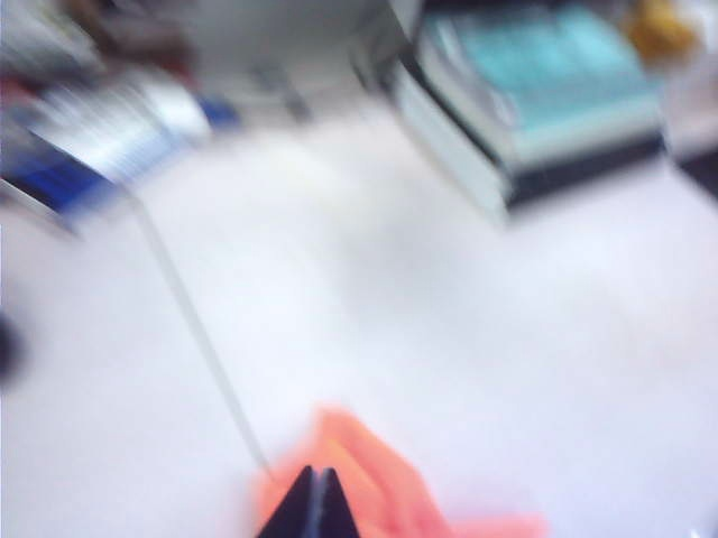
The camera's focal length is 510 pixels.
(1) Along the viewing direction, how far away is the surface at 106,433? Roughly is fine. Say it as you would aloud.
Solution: Thirty-five centimetres.
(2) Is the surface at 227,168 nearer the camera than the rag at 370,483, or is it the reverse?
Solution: The rag at 370,483.
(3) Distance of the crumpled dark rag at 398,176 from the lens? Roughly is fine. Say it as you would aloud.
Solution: Crumpled dark rag not found.
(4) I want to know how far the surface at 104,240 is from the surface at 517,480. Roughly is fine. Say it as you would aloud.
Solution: Thirty-nine centimetres.
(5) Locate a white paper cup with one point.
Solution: Can't see any white paper cup.
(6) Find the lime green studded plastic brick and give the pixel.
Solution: Not in view.
